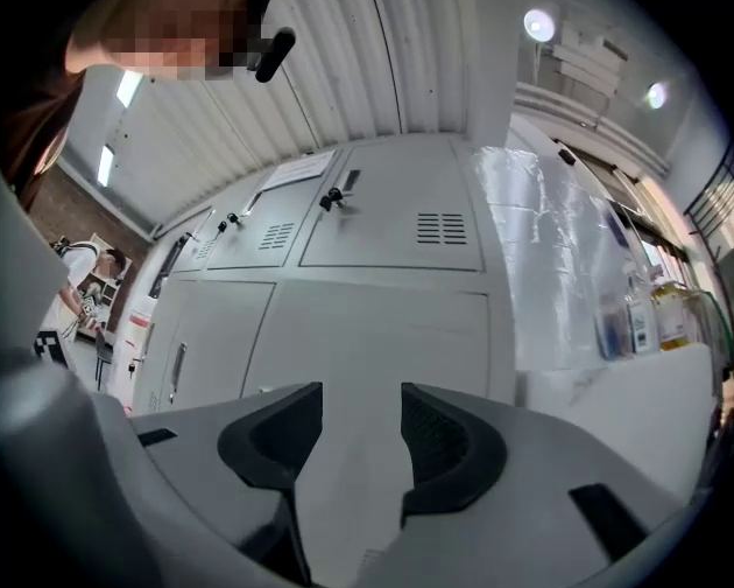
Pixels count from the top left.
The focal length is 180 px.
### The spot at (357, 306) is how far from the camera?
198 millimeters

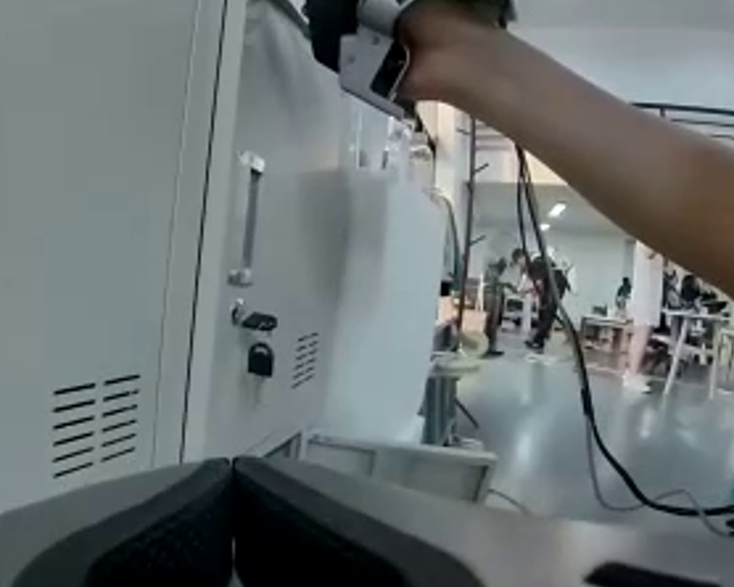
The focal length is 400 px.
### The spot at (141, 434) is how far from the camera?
244 millimeters

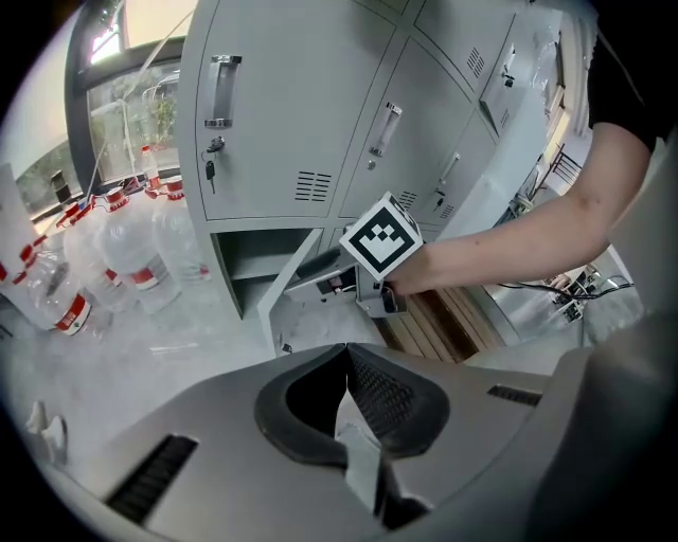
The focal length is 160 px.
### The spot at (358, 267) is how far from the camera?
184 millimeters

